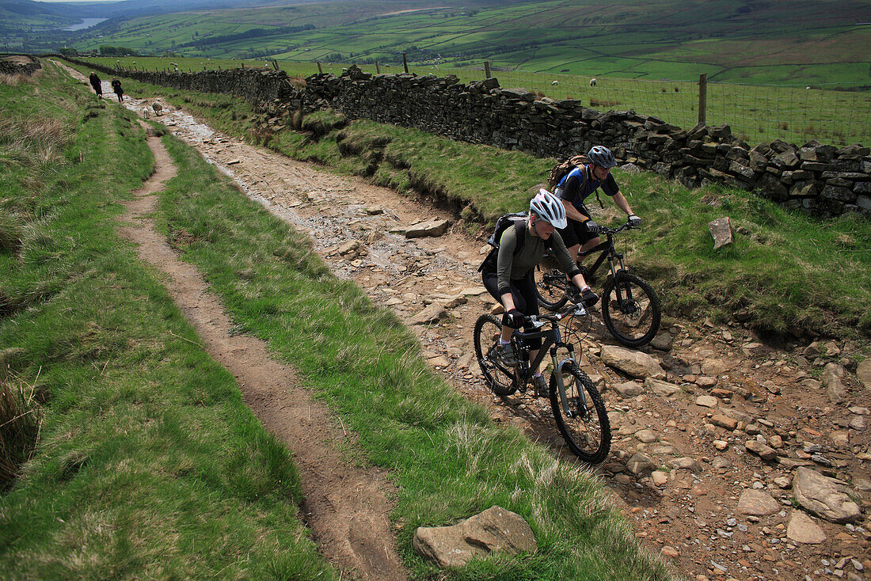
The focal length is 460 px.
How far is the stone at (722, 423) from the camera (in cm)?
614.8
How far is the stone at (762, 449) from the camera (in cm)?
568.0
